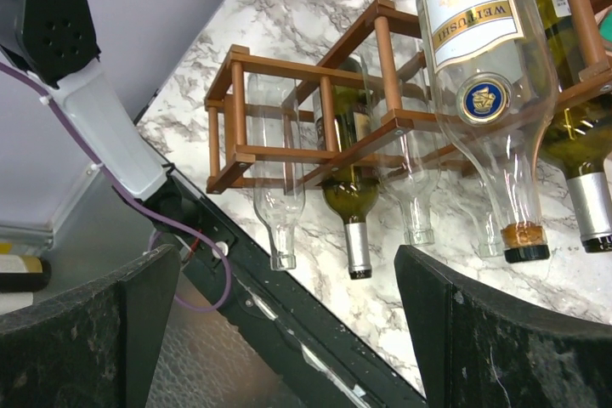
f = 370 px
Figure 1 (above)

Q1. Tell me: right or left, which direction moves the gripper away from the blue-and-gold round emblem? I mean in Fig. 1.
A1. left

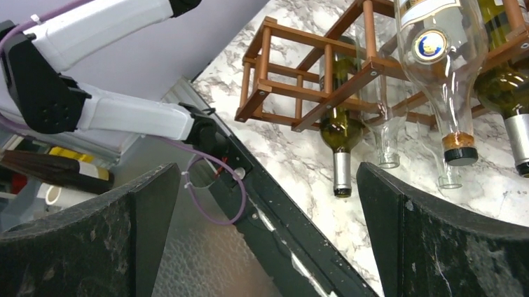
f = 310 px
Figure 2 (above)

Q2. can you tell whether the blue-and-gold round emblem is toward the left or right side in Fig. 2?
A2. right

